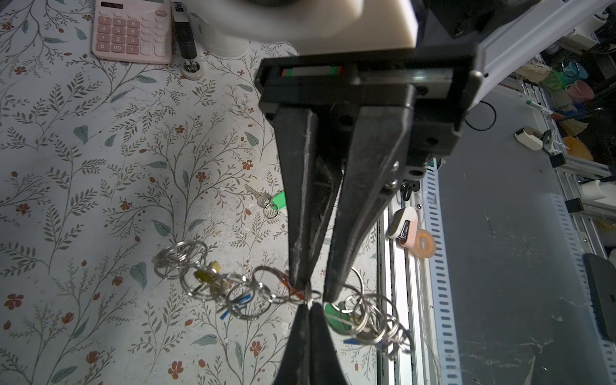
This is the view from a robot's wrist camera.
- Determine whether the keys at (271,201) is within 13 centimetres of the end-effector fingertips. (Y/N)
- N.
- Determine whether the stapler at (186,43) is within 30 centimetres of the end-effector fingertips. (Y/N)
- N.
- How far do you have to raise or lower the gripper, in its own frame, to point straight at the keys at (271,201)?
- Down 8.8 centimetres.
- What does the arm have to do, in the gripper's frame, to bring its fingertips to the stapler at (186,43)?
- Left 20.0 centimetres, up 13.4 centimetres, forward 37.1 centimetres.
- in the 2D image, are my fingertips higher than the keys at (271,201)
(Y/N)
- N.
